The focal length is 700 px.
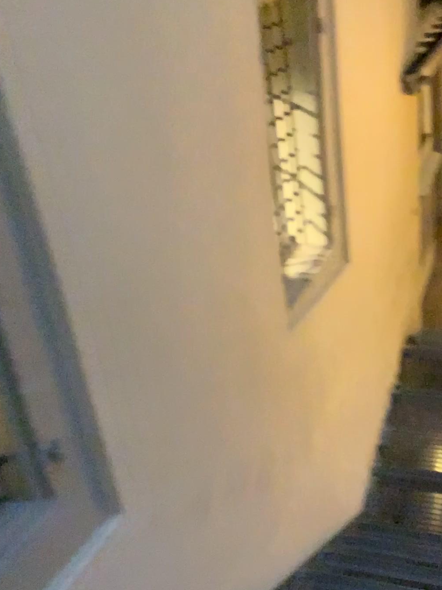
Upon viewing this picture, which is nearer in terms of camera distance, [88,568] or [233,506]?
[88,568]

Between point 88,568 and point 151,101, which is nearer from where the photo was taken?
point 88,568

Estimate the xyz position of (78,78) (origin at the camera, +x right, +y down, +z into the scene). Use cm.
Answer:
(-33, -50, 165)

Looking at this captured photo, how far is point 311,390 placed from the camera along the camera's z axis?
3481 millimetres

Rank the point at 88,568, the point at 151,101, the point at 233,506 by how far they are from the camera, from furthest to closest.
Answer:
the point at 233,506 → the point at 151,101 → the point at 88,568

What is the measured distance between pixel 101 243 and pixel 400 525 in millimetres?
2847

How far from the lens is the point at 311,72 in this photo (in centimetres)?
366

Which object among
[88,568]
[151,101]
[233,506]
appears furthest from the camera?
[233,506]

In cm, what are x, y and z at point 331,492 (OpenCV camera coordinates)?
(61, 109, 386)

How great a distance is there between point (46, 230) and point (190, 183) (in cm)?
69

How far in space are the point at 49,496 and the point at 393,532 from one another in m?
2.55

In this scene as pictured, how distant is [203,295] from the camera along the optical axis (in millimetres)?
2325

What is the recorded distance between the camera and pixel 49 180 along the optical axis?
1.59m

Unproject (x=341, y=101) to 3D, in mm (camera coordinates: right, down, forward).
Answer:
(643, -1030, 3768)

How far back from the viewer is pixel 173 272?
6.98ft

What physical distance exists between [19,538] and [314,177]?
8.62ft

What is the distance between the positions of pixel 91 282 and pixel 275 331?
135cm

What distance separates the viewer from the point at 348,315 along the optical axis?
4072 mm

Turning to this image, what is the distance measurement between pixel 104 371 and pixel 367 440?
10.3 ft

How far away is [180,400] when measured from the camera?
2.21 m

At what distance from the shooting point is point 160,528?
212cm

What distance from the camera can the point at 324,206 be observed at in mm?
3771
